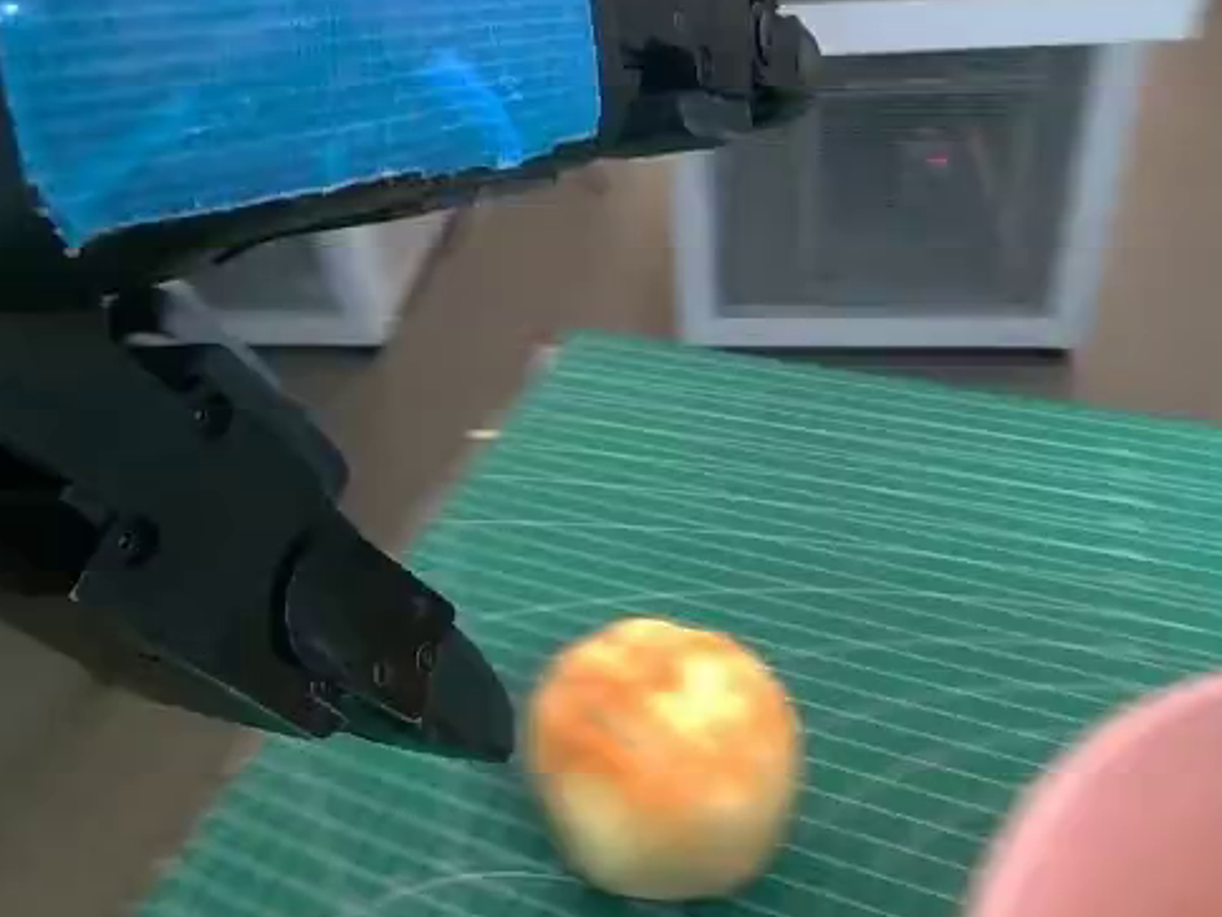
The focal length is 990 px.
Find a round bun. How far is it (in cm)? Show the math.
Location: (662, 738)
Opposite edges: (528, 760), (799, 760)
Apparent size = 799 - 528 = 271 px
True size ≈ 7.5 cm
Distance = focal length × true size / apparent size = 990 × 7.5 / 271 = 27.4 cm
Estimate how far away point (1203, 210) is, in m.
1.882
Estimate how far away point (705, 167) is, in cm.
146.9
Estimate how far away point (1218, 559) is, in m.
0.356
